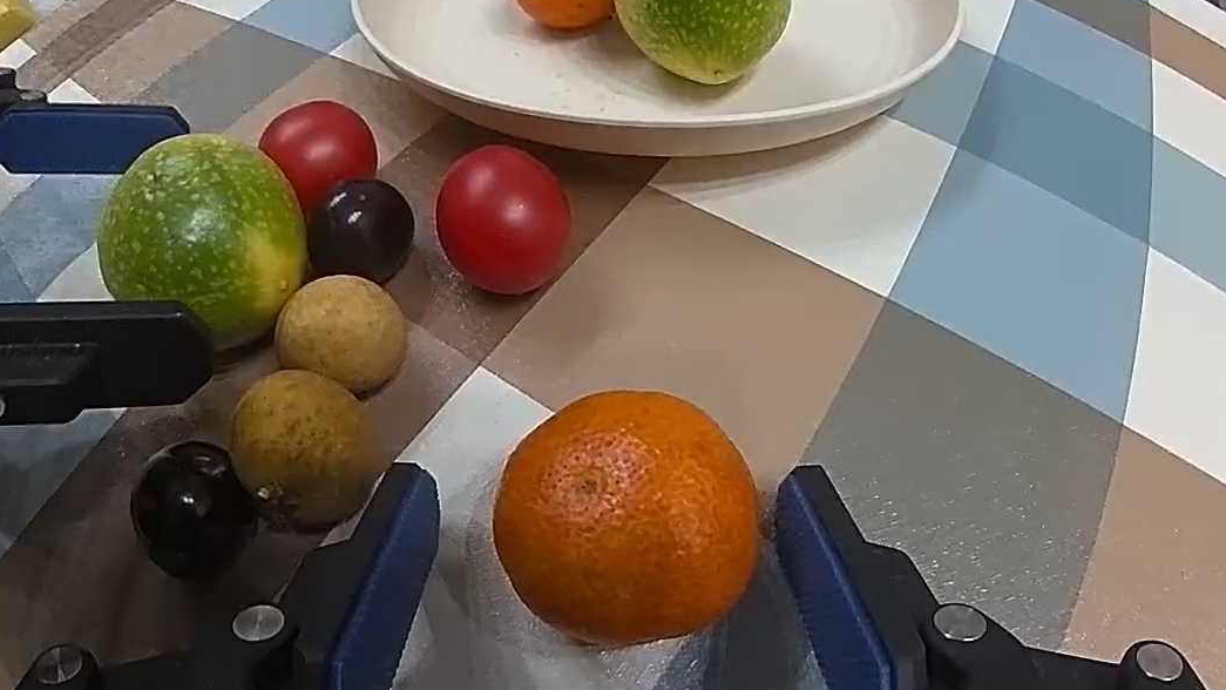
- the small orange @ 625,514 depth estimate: 4 inches
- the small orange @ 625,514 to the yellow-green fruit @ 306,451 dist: 2 inches
